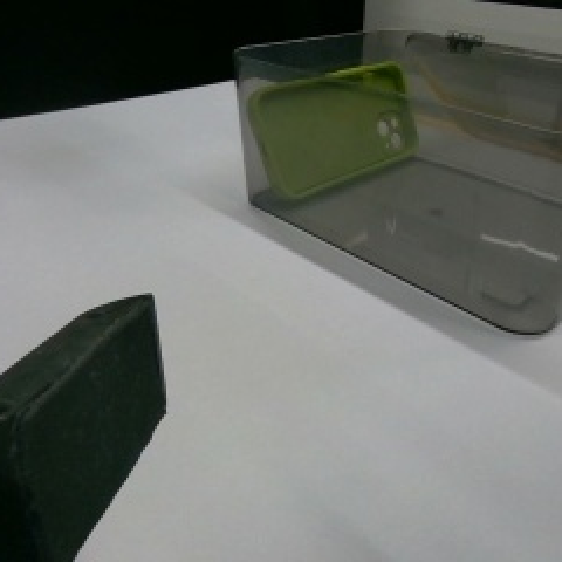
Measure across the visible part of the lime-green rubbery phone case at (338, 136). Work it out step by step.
Actual span ≈ 5.2 cm
Edge pixels: (320, 77), (351, 176)
Apparent span = √((351 − 320)² + (176 − 77)²) = 104 px
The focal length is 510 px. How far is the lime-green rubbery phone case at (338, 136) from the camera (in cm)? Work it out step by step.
Depth = focal length × actual span / apparent span = 510 × 5.2 / 104 = 25.5 cm
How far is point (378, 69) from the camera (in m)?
0.384
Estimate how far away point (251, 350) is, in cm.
23.1
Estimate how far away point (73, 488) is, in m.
0.066
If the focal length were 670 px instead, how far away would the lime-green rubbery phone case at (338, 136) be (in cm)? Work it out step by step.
Depth = focal length × actual span / apparent span = 670 × 5.2 / 104 = 33.5 cm
